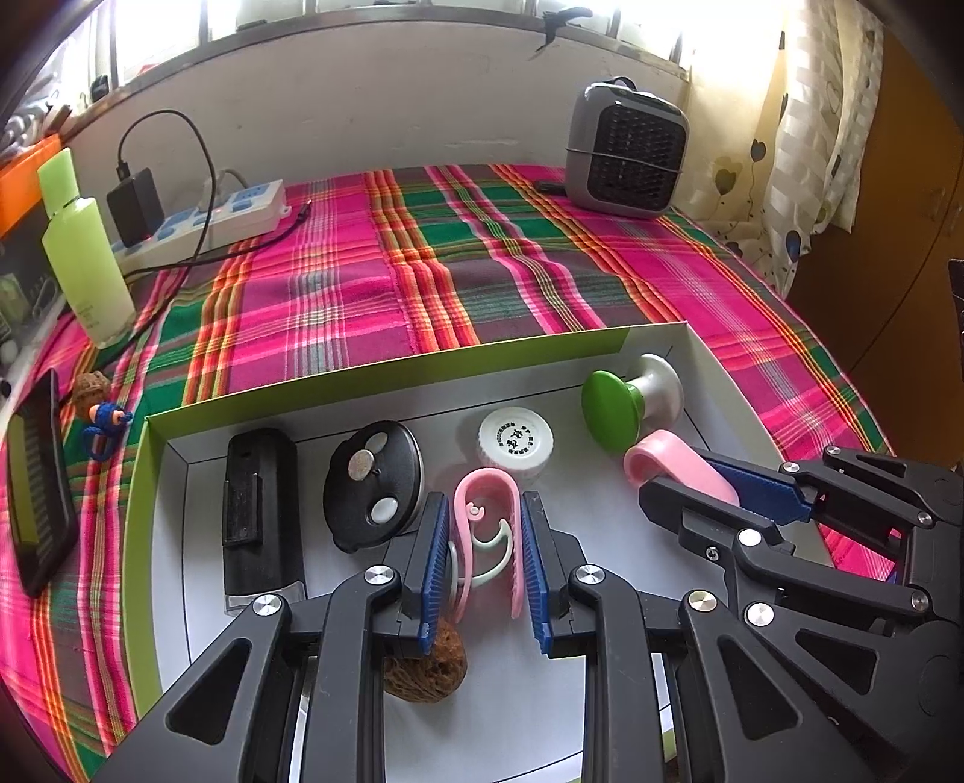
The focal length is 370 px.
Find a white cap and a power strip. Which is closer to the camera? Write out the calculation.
White cap: at (513, 436), depth ≈ 12.8 cm
Power strip: at (249, 213), depth ≈ 22.5 cm
Comparison: 12.8 < 22.5
Closer: white cap
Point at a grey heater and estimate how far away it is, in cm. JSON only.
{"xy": [627, 137], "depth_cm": 24.2}
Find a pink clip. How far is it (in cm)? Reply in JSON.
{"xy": [661, 452], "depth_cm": 12.3}
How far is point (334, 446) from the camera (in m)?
0.138
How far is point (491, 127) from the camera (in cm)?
39.7
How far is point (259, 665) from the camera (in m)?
0.047
